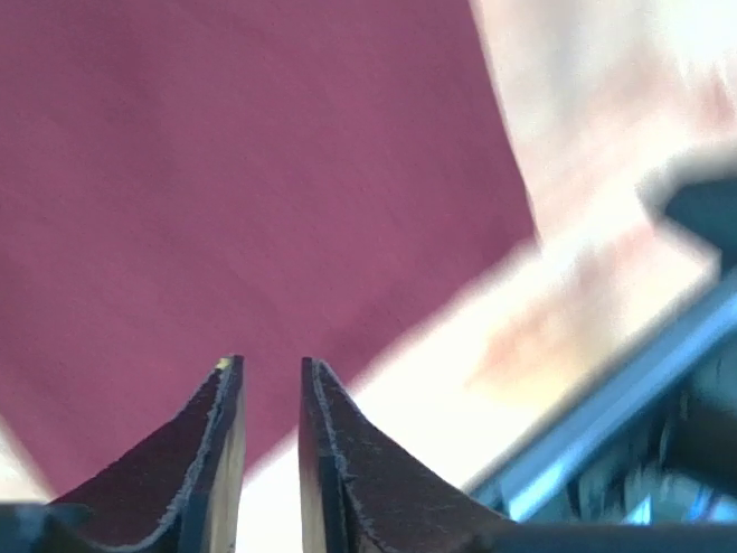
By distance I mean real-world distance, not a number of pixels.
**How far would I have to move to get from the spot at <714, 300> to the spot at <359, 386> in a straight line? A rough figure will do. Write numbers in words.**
Three hundred seven millimetres.

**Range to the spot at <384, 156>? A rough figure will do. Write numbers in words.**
Three hundred twelve millimetres.

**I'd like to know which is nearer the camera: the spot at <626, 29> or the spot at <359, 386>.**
The spot at <359, 386>.

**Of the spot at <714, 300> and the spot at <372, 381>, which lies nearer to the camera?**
The spot at <372, 381>.

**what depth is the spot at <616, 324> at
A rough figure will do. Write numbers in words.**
Four hundred sixty millimetres.

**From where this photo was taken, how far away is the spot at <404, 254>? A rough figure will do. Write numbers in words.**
Three hundred thirty-three millimetres.

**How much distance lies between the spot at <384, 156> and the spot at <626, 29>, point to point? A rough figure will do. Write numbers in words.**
One hundred seventy millimetres.

